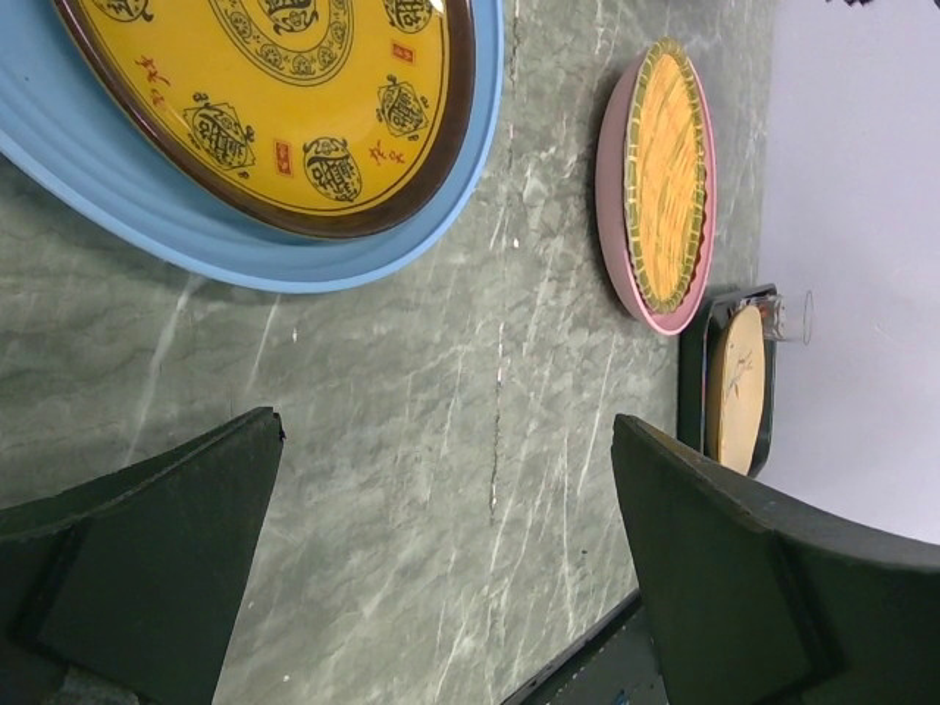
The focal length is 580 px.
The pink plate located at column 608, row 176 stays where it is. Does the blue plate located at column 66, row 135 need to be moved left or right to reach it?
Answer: right
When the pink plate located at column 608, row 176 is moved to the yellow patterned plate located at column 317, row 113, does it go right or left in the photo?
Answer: left
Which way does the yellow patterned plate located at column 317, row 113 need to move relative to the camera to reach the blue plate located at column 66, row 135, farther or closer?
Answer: closer
